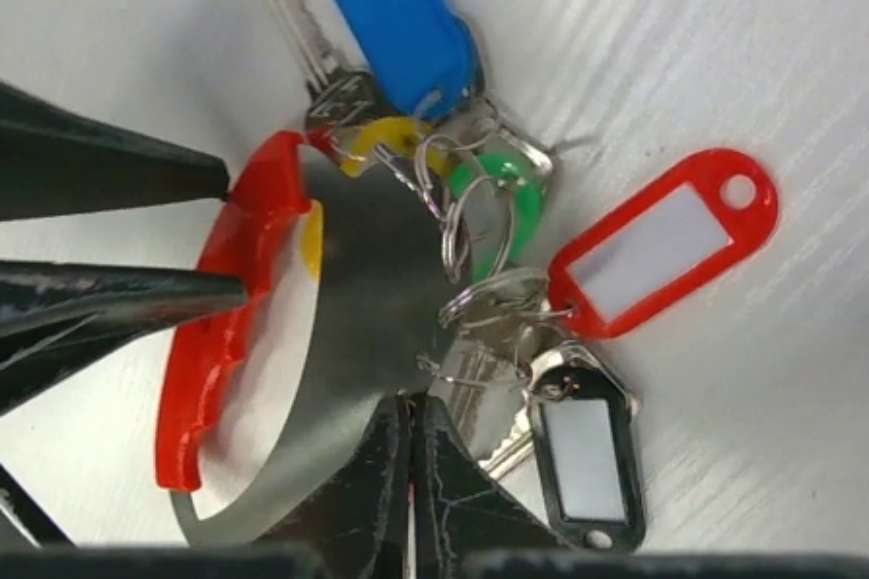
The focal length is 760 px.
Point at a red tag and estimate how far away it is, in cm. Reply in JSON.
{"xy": [706, 214], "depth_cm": 14.3}
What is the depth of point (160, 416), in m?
0.211
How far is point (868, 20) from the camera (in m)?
0.123
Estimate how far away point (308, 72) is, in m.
0.177
